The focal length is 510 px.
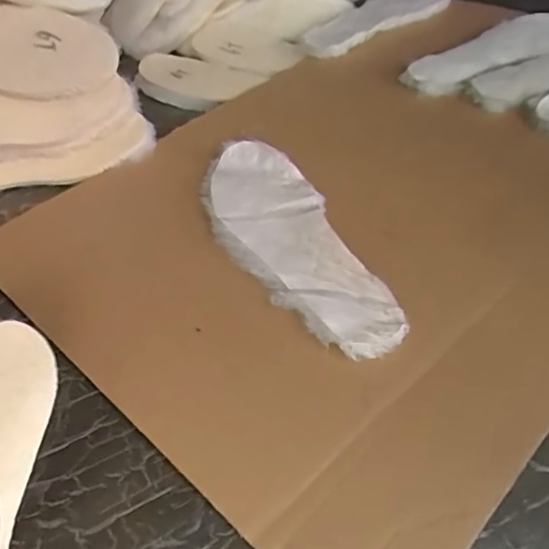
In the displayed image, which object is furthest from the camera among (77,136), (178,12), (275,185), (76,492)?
(178,12)

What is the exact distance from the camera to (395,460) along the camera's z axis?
13.05 inches

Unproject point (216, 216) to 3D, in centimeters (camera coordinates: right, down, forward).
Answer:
(-5.5, -5.4, 49.1)

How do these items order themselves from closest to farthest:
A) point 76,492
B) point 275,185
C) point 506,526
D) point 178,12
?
point 506,526 → point 76,492 → point 275,185 → point 178,12

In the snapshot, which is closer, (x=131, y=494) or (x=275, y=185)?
(x=131, y=494)

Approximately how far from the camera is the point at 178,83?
2.371 feet

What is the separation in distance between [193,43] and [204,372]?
560 mm

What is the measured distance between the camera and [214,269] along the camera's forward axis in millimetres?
464

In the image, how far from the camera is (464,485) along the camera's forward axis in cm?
31.8

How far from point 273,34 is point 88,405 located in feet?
2.12

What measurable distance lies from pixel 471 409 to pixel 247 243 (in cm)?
22.9

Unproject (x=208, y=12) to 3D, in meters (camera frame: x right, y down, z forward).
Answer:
(-0.098, -0.388, 0.791)

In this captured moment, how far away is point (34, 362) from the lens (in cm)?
31.3

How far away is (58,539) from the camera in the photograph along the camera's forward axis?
1.024ft

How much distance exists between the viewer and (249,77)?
72.1 cm

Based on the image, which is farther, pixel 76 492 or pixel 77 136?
pixel 77 136

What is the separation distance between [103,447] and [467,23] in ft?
2.44

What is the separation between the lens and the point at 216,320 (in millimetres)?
424

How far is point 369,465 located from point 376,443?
0.68 inches

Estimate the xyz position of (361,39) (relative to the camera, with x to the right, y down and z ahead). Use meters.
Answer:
(0.128, -0.341, 0.767)

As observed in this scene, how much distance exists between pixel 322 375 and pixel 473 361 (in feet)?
0.37

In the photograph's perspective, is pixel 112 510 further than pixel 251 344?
No

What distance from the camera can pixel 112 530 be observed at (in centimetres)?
31.6
